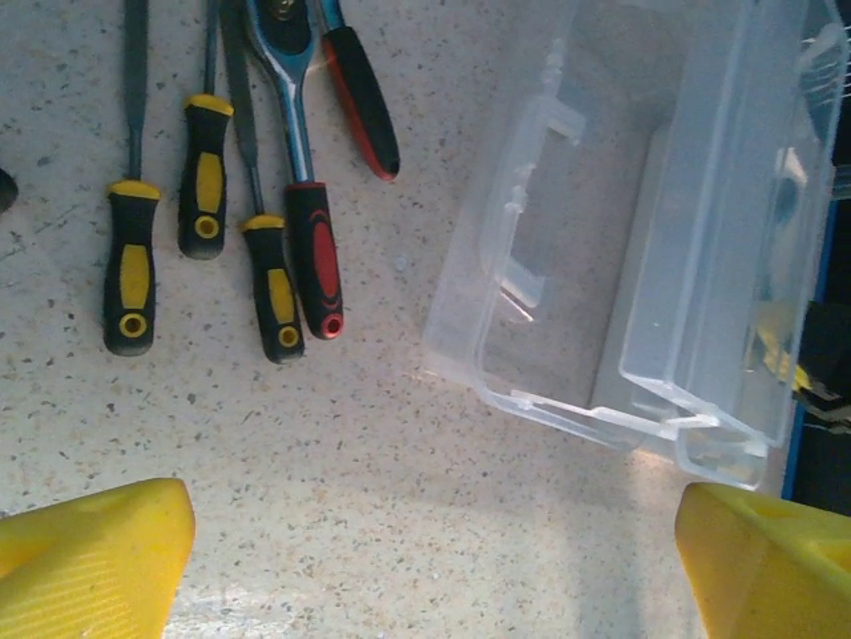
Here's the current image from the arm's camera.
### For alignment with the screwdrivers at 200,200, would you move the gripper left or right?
Left, I think.

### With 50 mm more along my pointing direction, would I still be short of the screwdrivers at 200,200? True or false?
true

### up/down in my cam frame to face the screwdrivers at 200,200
It's up.

